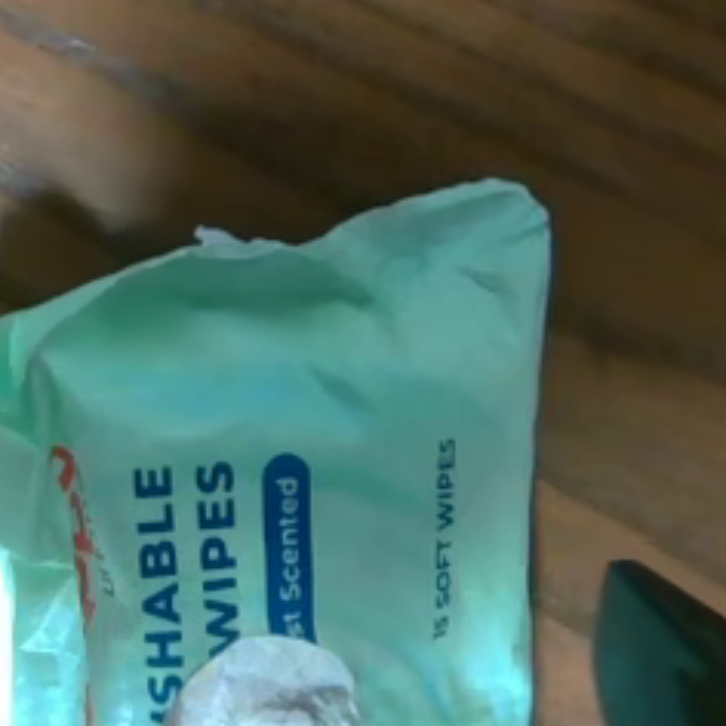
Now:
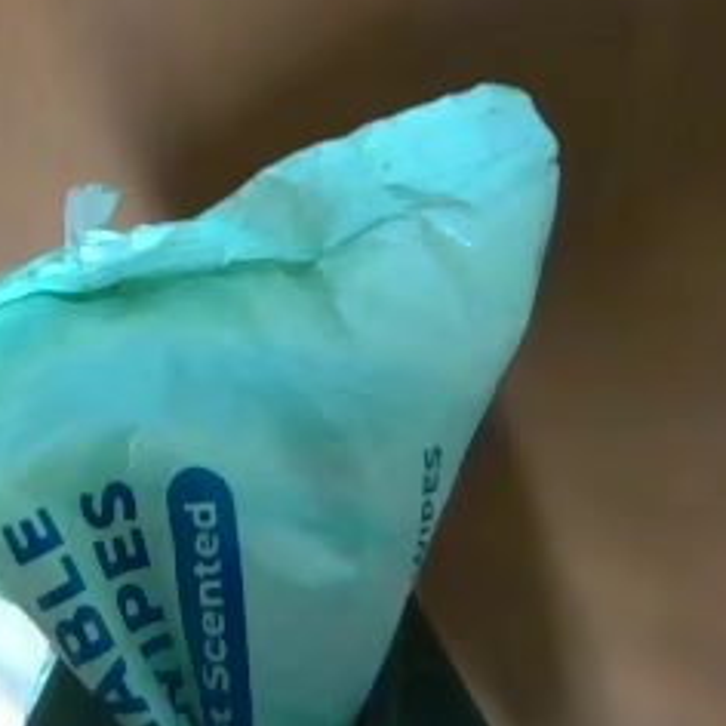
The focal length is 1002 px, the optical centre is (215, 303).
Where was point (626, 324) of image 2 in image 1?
out of view
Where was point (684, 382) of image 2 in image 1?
out of view
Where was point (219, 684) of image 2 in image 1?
on the gripper
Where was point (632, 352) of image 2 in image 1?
out of view
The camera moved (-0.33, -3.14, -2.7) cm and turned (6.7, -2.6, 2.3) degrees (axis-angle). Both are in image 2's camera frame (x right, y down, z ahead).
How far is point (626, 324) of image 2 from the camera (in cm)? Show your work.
Same point in image 1: out of view, so can't triangulate
Depth by eye ≈ 14.3 cm
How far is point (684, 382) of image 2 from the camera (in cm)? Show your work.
Same point in image 1: out of view, so can't triangulate
Depth by eye ≈ 14.3 cm
